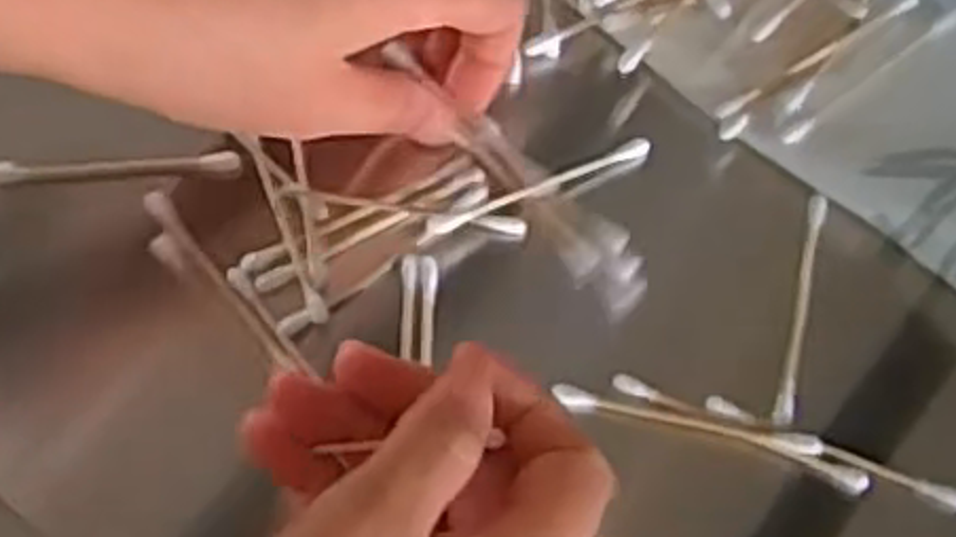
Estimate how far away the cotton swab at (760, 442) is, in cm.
36.2
